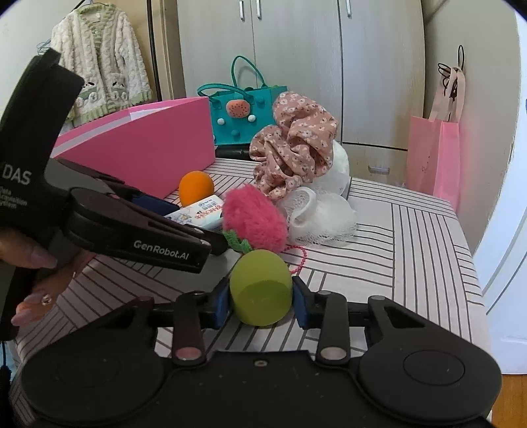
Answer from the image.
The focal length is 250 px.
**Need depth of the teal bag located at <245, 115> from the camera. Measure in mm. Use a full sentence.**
The depth of the teal bag located at <245, 115> is 795 millimetres.

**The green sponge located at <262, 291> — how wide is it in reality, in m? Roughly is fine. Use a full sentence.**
Edge to edge, the green sponge located at <262, 291> spans 0.03 metres.

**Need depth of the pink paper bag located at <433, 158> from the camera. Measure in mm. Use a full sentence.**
The pink paper bag located at <433, 158> appears at a camera distance of 507 millimetres.

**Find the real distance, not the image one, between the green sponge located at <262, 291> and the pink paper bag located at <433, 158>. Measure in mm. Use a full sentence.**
The green sponge located at <262, 291> and the pink paper bag located at <433, 158> sit about 632 millimetres from each other.

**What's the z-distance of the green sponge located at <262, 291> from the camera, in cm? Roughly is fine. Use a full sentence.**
The green sponge located at <262, 291> appears at a camera distance of 12 centimetres.

